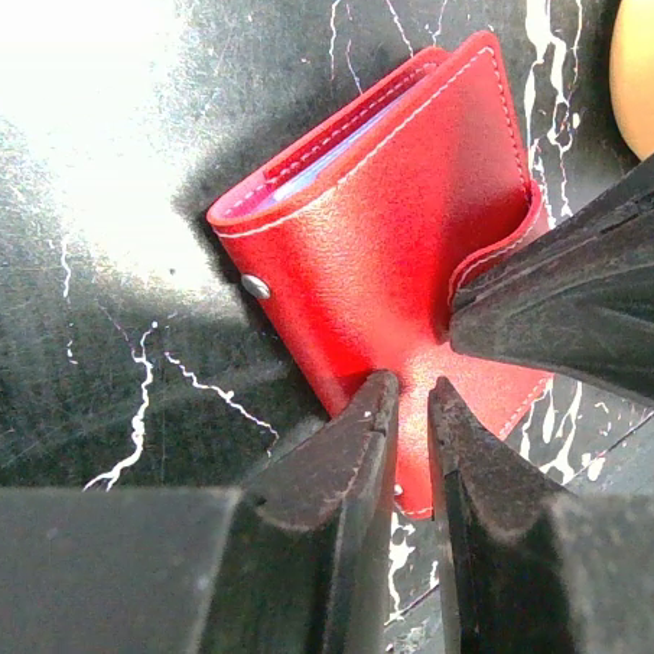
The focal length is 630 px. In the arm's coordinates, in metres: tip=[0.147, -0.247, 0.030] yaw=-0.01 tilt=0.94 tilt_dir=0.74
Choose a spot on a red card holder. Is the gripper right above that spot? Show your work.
Red card holder: at (390, 207)
Spot straight below the gripper: (400, 384)
Offset right in the picture: about -0.006 m
Offset up in the picture: about 0.043 m
Picture right, in the arm's axes = (cos(yaw), sin(yaw)) = (cos(-0.01), sin(-0.01)) = (1.000, -0.010)
Picture up, in the arm's axes = (-sin(yaw), cos(yaw)) = (0.010, 1.000)
Move = offset right * picture right + offset up * picture up = -0.006 * (1.000, -0.010) + 0.043 * (0.010, 1.000) = (-0.006, 0.043) m
Target = tip + move = (0.147, -0.247) + (-0.006, 0.043) = (0.141, -0.204) m
Distance to move = sqrt((-0.006)^2 + 0.043^2) = 0.043 m
Lined up (within 0.02 m)? 0.043 >= 0.02, so no
